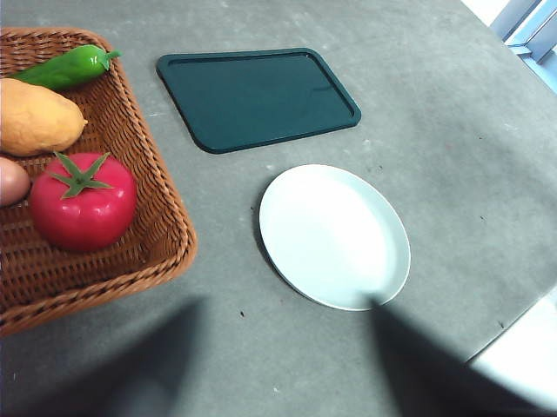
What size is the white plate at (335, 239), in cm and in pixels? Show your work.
Real span ≈ 18.8 cm
Opposite edges: (275, 179), (392, 296)
Apparent span = √((392 - 275)² + (296 - 179)²) = 165 px
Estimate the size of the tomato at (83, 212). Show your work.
Real span ≈ 7.9 cm
Opposite edges: (83, 153), (83, 250)
Apparent span = 250 - 153 = 97 px
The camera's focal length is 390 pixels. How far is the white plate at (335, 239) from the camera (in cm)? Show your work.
Distance = focal length · real span / apparent span = 390 · 18.8 / 165 = 44.4 cm
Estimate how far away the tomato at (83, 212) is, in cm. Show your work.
Distance = focal length · real span / apparent span = 390 · 7.9 / 97 = 31.8 cm
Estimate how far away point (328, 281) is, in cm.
42.8
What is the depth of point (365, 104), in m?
0.64
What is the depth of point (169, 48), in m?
0.54
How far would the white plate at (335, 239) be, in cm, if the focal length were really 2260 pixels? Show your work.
Distance = focal length · real span / apparent span = 2260 · 18.8 / 165 = 257.5 cm
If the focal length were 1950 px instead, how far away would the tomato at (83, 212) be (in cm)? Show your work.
Distance = focal length · real span / apparent span = 1950 · 7.9 / 97 = 158.8 cm
